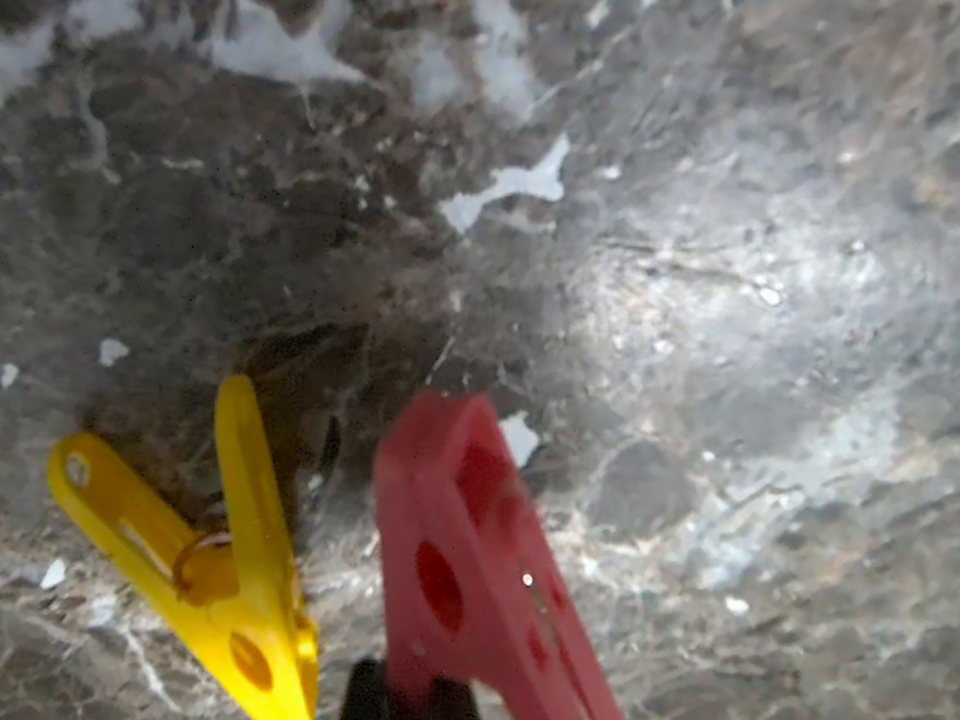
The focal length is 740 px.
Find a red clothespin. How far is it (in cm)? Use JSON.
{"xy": [487, 624], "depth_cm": 7.1}
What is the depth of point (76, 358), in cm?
10.9
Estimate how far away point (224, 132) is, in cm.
9.7
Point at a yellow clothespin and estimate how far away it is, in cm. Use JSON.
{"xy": [217, 583], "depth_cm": 10.9}
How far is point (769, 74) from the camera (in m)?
0.09
